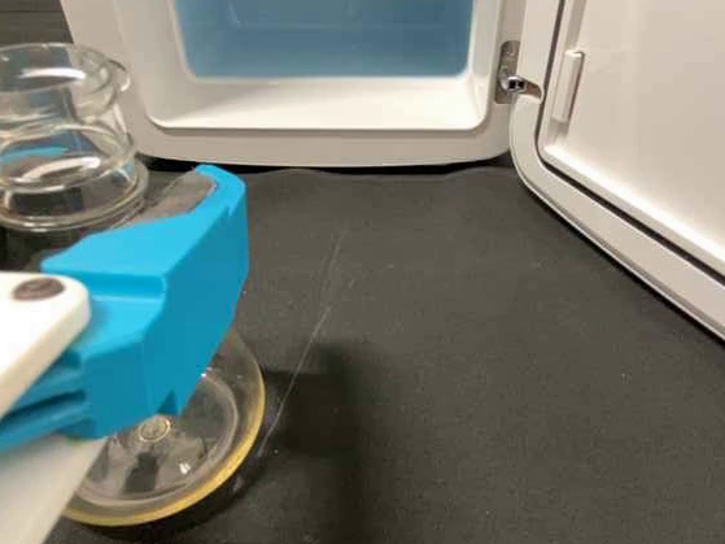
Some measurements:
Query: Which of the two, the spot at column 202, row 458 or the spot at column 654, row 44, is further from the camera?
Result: the spot at column 654, row 44
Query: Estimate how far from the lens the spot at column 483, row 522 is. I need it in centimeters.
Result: 18.3 cm
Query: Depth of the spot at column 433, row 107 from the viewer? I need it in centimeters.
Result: 37.5 cm
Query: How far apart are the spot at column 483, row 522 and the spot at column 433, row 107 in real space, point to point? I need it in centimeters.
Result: 27.1 cm
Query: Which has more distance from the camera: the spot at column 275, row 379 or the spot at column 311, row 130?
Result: the spot at column 311, row 130
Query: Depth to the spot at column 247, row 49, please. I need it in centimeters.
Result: 46.0 cm
